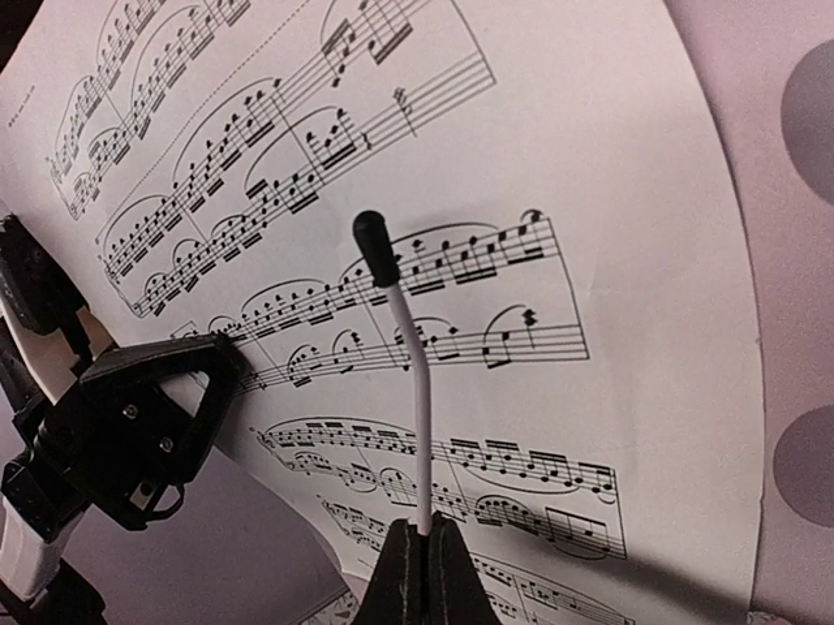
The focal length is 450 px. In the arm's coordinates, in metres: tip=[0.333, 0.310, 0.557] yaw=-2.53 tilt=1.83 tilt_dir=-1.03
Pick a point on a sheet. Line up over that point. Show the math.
Sheet: at (198, 149)
Spot straight below the gripper: (425, 536)
Offset right in the picture ≈ -0.029 m
Offset up in the picture ≈ 0.024 m
Picture right, in the arm's axes = (cos(yaw), sin(yaw)) = (cos(-2.53), sin(-2.53)) = (-0.819, -0.574)
Picture up, in the arm's axes = (-sin(yaw), cos(yaw)) = (0.574, -0.819)
Move = offset right × picture right + offset up × picture up = -0.029 × (-0.819, -0.574) + 0.024 × (0.574, -0.819) = (0.038, -0.003) m
Goal = tip + move = (0.333, 0.310) + (0.038, -0.003) = (0.371, 0.307) m
Distance to move = √(0.038² + (-0.003)²) = 0.038 m
Lined up before the move (within 0.02 m)? 0.038 ≥ 0.02, so no
